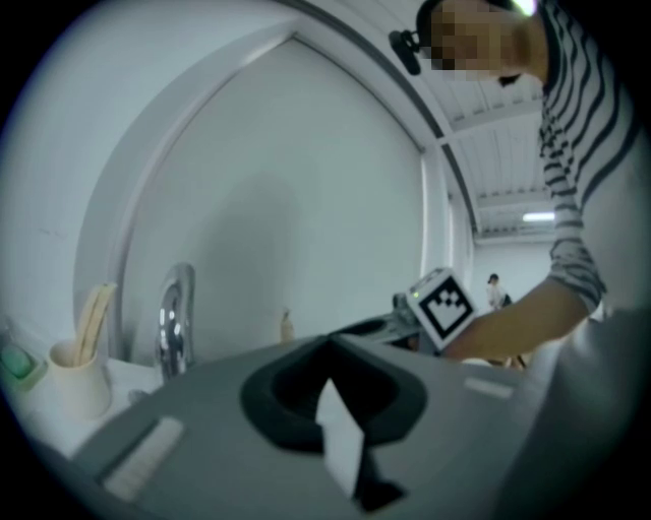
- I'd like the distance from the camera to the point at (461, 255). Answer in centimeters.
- around 163.8 cm
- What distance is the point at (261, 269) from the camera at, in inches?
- around 16.5 in
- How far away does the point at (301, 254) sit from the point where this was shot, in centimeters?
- around 49.5 cm
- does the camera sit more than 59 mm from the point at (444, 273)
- yes
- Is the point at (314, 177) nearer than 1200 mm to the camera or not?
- yes
